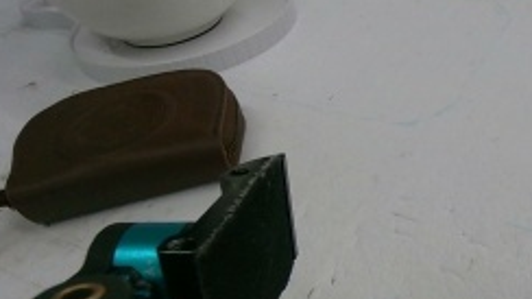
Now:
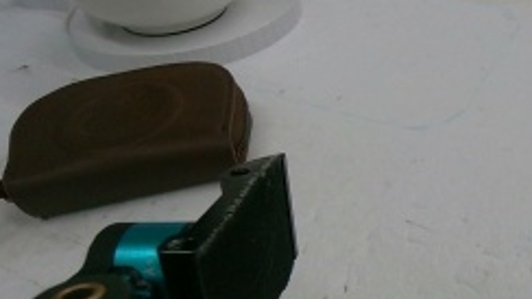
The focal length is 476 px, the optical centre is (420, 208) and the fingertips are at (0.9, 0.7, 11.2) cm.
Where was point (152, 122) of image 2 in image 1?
[146, 127]
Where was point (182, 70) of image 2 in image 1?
[175, 78]
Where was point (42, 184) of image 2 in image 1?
[42, 191]
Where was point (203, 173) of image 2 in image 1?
[199, 175]
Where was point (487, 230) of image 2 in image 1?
[473, 219]
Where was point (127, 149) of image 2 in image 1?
[122, 154]
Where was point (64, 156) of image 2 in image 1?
[62, 163]
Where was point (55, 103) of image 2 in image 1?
[55, 115]
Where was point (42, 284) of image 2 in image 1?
[43, 286]
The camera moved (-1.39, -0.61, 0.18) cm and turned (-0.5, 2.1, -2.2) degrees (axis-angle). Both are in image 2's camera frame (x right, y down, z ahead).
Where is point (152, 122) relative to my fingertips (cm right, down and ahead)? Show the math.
Match in image 1: (146, 127)
Lens distortion: small
With the camera's turn undone = (146, 127) rotated by (0.5, -2.1, 2.2) degrees = (125, 110)
Disparity in x = 125 - 152 = -27 px
Pixels from centre = 125 - 420 = -295 px
Depth = (focal length * move right - pixels from centre * move ahead) / disparity = (476 * (-1.39) - (-295) * 0.18) / (-27) = (-661.64 - (-53.1)) / (-27) = -608.54 / (-27) = 22.5 cm
Right of the camera = (x - centre x) * depth / focal length = (152 - 420) * 22.5 / 476 = -12.7 cm
Down from the camera = (y - centre y) * depth / focal length = (122 - 208) * 22.5 / 476 = -4.1 cm
Offset = (right, down, depth) - fingertips = (-12.7, -4.1, 22.5) - (0.9, 0.7, 11.2) = (-13.6, -4.8, 11.3) cm
Between the fingers? no
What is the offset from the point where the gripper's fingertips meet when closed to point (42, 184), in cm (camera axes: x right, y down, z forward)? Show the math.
Match in image 1: (42, 191)
Lens distortion: small
With the camera's turn undone = (42, 191) rotated by (0.5, -2.1, 2.2) degrees = (14, 171)
Disparity in x = 14 - 42 = -28 px
Pixels from centre = 14 - 420 = -406 px
Depth = (focal length * move right - pixels from centre * move ahead) / disparity = (476 * (-1.39) - (-406) * 0.18) / (-28) = (-661.64 - (-73.08)) / (-28) = -588.56 / (-28) = 21.0 cm
Right of the camera: about -16.9 cm
Down from the camera: about -1.1 cm
Offset = (right, down, depth) - fingertips = (-16.9, -1.1, 21.0) - (0.9, 0.7, 11.2) = (-17.8, -1.8, 9.8) cm
Between the fingers? no
